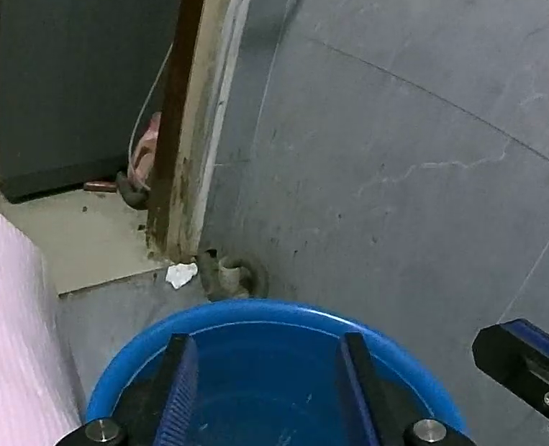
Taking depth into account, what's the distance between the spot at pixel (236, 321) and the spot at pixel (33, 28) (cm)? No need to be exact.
86 centimeters
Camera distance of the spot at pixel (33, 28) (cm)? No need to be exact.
82 centimeters
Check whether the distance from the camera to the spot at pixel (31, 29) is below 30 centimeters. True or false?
false
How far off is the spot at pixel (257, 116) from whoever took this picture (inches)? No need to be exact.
35 inches
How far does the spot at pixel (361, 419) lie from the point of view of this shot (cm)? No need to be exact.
9 centimeters
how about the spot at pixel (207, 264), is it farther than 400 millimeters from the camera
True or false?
true
